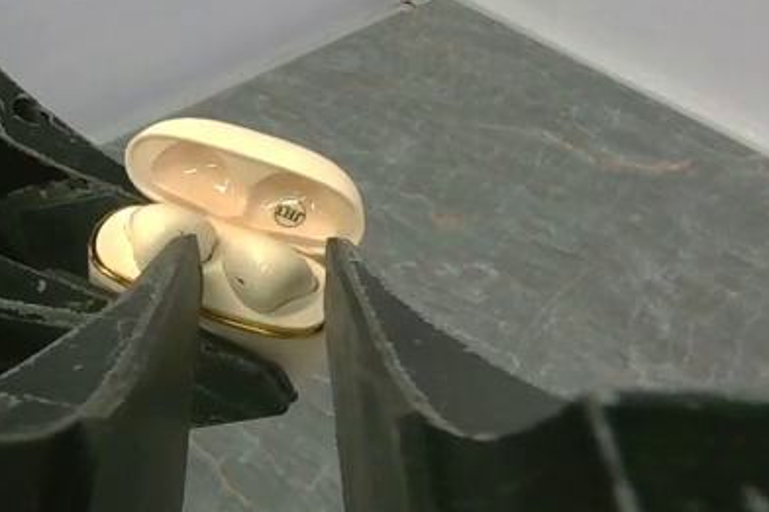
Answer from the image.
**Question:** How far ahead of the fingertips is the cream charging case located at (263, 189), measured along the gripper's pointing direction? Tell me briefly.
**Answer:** 17 mm more.

